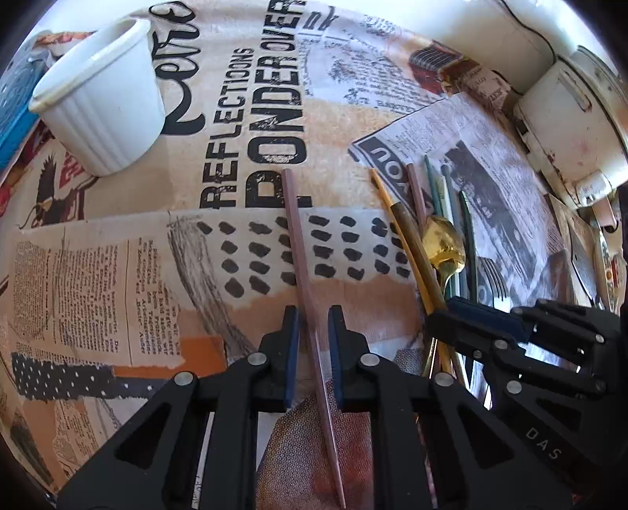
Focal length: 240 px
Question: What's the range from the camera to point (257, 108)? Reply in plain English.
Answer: About 164 millimeters from the camera.

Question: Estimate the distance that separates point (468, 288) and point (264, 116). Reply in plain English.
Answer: Roughly 206 millimeters.

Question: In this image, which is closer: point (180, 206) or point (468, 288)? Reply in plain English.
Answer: Point (180, 206) is the nearer one.

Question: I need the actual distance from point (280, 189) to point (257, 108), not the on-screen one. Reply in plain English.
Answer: That's roughly 80 millimeters.

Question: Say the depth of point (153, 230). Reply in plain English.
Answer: About 122 millimeters.

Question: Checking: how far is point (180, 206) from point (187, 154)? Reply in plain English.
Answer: About 41 millimeters, straight-line.

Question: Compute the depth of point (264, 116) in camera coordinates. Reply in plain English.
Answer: The camera is 163 millimeters from point (264, 116).

